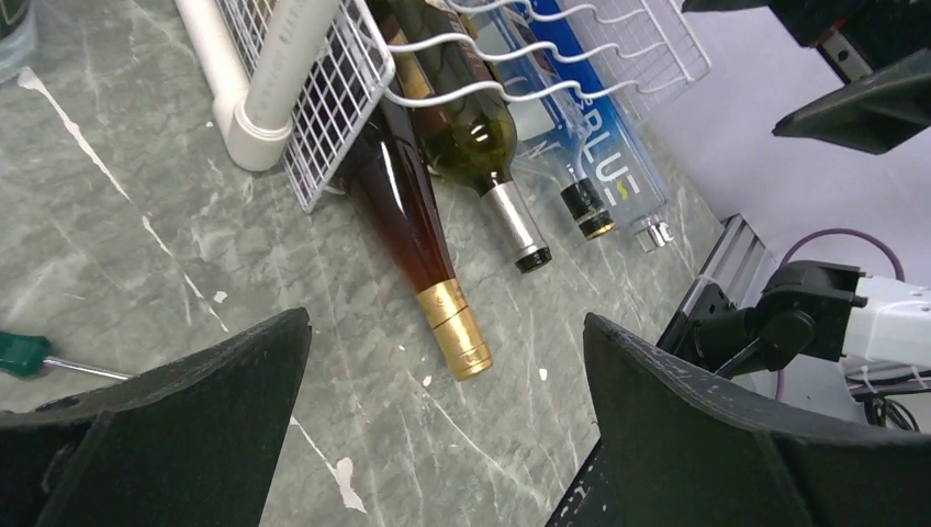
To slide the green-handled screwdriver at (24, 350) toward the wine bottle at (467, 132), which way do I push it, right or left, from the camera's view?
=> right
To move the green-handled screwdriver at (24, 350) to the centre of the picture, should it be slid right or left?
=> right
